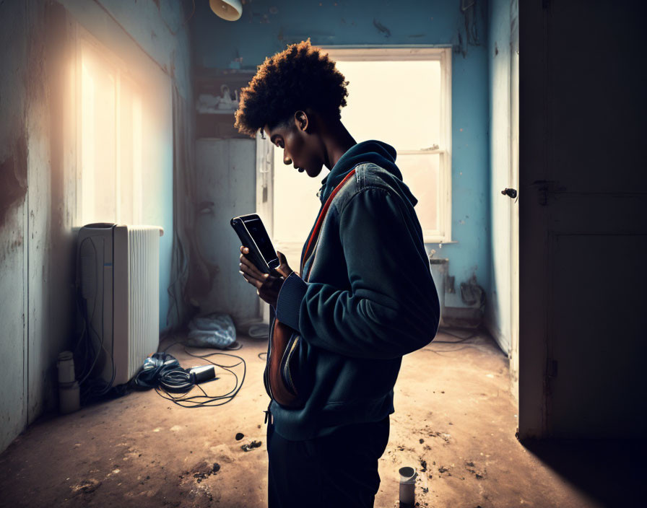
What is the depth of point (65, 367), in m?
2.053
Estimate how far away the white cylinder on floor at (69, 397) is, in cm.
207.2
